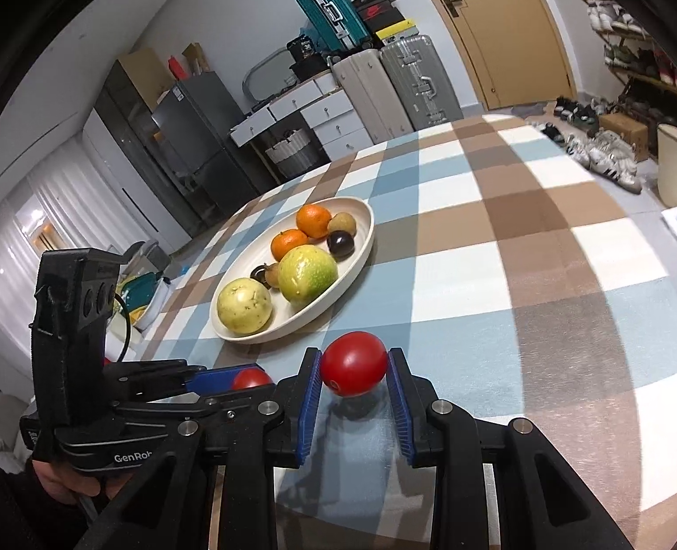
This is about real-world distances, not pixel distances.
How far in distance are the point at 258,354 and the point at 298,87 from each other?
6.213 feet

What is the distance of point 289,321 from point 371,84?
5.727 feet

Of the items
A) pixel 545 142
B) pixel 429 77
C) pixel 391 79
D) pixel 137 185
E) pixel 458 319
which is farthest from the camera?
pixel 137 185

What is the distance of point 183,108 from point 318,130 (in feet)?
3.954

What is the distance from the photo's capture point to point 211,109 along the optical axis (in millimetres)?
1813

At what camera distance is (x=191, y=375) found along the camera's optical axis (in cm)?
17.4

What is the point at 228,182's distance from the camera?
2186 millimetres

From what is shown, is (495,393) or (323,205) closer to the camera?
(495,393)

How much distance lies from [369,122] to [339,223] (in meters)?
1.675

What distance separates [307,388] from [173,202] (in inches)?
130.28

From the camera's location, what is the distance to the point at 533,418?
0.295 feet

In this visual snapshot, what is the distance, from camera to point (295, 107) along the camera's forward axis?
1.627 meters

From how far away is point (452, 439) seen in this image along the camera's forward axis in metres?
0.058

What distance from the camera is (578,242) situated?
0.136 meters

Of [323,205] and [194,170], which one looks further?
[194,170]

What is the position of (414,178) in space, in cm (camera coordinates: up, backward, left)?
(12.1, -31.7, -9.3)

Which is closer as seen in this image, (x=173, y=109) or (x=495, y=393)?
(x=495, y=393)

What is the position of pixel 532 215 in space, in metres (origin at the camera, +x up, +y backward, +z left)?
(0.051, -0.177, -0.157)

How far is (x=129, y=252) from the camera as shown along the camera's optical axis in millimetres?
1659

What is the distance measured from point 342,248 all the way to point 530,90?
2.366m

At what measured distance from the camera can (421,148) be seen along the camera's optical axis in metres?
0.388

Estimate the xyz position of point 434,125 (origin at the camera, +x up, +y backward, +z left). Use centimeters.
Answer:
(97.1, -147.8, -59.7)

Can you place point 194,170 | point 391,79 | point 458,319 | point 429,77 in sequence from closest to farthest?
point 458,319
point 429,77
point 391,79
point 194,170
